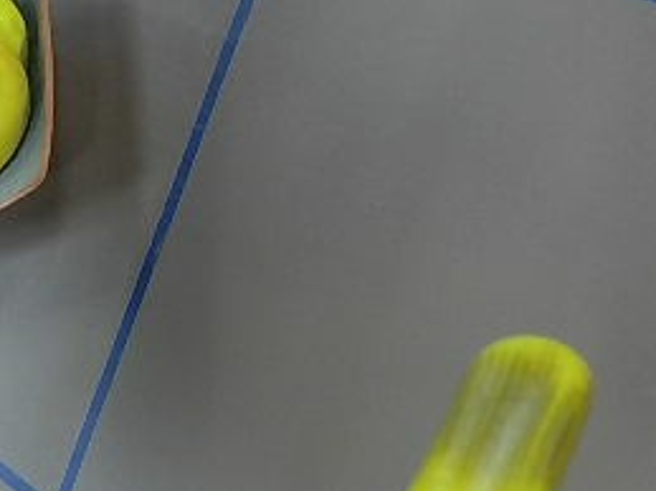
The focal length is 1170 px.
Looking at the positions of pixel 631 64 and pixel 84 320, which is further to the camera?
pixel 84 320

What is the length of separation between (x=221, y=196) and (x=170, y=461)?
16.0 cm

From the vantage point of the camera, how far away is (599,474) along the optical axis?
1.739 ft

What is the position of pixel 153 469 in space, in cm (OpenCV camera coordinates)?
(-10.4, 13.4, 68.8)

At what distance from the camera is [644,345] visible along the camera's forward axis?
1.729 ft

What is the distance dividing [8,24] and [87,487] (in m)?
0.292

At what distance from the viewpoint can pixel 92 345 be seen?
0.734 metres

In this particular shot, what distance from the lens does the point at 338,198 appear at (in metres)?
0.638

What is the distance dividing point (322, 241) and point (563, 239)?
0.139 m

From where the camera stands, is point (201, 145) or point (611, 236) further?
point (201, 145)

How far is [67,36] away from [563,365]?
27.21 inches

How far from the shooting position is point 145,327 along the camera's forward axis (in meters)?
0.708

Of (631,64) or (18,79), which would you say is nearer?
(631,64)

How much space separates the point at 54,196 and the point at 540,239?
0.355 m

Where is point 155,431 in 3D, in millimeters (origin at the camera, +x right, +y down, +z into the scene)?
(-103, 111, 691)

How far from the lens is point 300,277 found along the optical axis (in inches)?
25.38

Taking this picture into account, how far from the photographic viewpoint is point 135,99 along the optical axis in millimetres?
742

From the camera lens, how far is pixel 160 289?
27.76 inches

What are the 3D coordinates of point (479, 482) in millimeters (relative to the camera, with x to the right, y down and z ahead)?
(18, 29, 142)

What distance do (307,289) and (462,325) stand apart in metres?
0.098

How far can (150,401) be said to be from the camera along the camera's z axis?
696 millimetres
